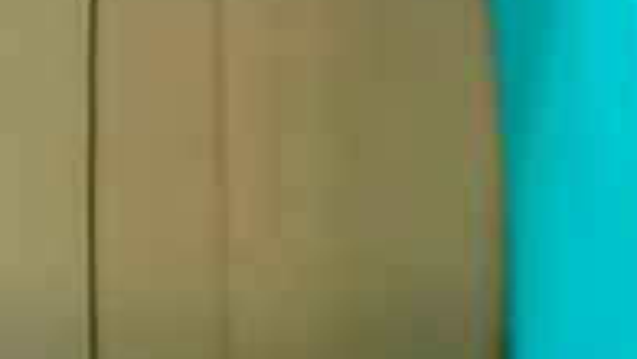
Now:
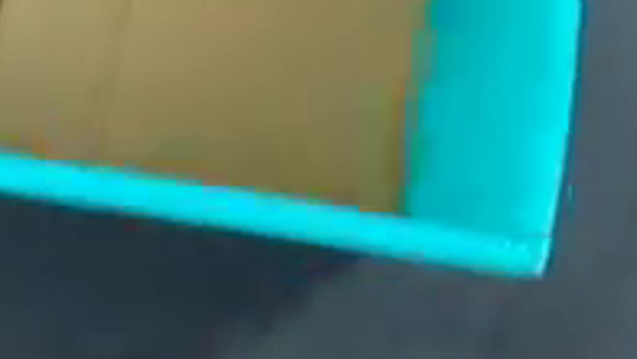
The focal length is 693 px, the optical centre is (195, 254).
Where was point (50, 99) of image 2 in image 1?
[166, 357]
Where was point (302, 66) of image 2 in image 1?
[401, 277]
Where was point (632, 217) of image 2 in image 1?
out of view
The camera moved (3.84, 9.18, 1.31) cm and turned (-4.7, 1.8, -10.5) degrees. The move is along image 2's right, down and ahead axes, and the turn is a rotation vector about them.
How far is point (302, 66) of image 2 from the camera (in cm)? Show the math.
Same point in image 1: (401, 277)
Lens distortion: too large to triangulate
Depth ≈ 32.1 cm
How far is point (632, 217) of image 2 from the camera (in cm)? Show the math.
Same point in image 1: out of view, so can't triangulate
Depth ≈ 33.8 cm
